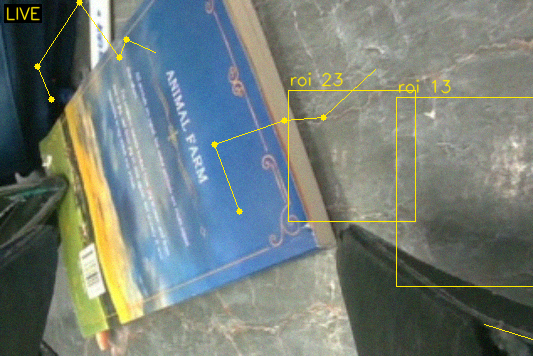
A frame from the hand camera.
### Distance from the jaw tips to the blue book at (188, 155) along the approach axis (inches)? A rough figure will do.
About 3 in along the axis.

